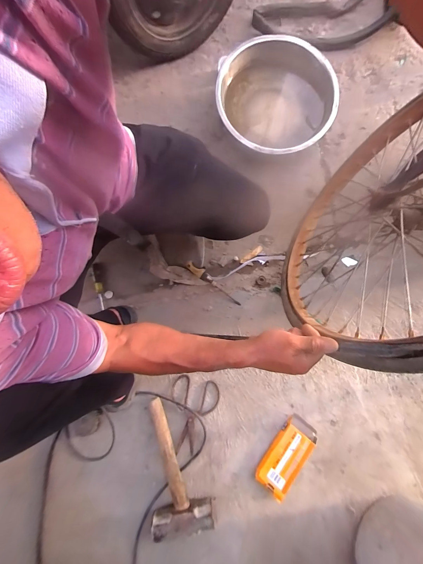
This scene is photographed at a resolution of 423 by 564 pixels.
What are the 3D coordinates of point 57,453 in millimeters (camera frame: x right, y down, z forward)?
(-397, 441, 618)

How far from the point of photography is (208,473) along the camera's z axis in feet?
1.947

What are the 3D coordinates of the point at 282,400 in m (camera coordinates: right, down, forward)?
(0.191, 0.316, 0.642)

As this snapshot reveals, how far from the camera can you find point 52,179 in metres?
0.207

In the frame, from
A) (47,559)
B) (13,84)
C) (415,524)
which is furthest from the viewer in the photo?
(47,559)

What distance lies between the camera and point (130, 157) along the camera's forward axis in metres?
0.447

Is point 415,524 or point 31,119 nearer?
point 31,119

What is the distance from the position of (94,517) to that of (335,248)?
1.024m

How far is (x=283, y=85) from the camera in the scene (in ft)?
2.626

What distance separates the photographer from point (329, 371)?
66.0 centimetres

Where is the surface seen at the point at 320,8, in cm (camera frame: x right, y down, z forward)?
(40.7, -102.3, 89.5)

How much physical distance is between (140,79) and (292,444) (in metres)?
1.256

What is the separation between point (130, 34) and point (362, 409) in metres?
1.267

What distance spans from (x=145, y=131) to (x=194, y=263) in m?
0.398

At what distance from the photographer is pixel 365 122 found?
2.800 feet

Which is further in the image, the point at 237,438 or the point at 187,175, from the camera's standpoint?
the point at 237,438

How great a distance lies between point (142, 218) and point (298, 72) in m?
0.761

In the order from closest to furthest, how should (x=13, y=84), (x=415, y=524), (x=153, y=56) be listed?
(x=13, y=84)
(x=415, y=524)
(x=153, y=56)

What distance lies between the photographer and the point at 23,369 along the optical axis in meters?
0.271

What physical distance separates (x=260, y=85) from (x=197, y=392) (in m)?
0.999

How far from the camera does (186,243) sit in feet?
2.569

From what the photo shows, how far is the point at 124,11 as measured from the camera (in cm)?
66.3
